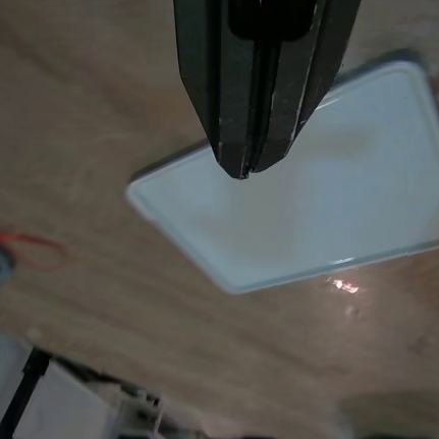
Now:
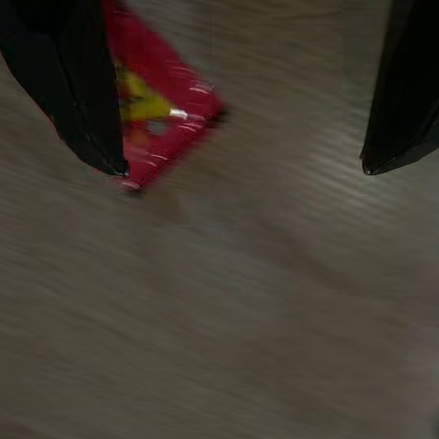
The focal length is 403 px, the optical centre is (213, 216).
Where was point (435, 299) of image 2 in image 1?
[96, 105]
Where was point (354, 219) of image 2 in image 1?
[39, 46]
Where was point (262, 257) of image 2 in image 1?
out of view
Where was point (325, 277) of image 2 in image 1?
[35, 83]
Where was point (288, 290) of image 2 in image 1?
[17, 89]
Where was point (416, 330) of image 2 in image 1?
[92, 124]
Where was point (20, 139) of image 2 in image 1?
out of view
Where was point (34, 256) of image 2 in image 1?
out of view
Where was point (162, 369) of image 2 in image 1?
out of view
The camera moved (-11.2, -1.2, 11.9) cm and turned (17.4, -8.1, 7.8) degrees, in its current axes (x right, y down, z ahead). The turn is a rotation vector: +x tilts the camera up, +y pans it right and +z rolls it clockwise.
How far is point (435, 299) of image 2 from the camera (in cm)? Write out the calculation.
Same point in image 1: (96, 105)
Lens distortion: small
Without the rotation = (96, 105) rotated by (-17.4, 8.1, -7.8) degrees = (154, 243)
Parallax in x = 154 − 435 = -281 px
Pixels from centre = 154 − 213 = -59 px
Depth = (focal length × move right − pixels from centre × move ahead) ÷ parallax = (403 × (-11.2) − (-59) × 11.9) ÷ (-281) = (-4513.6 − (-702.1)) ÷ (-281) = -3811.5 ÷ (-281) = 13.6 cm
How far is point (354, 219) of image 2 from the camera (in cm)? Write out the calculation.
Same point in image 1: (39, 46)
Lens distortion: small
Without the rotation = (39, 46) rotated by (-17.4, 8.1, -7.8) degrees = (101, 200)
Parallax in x = 101 − 354 = -253 px
Pixels from centre = 101 − 213 = -112 px
Depth = (focal length × move right − pixels from centre × move ahead) ÷ parallax = (403 × (-11.2) − (-112) × 11.9) ÷ (-253) = (-4513.6 − (-1332.8)) ÷ (-253) = -3180.8 ÷ (-253) = 12.6 cm
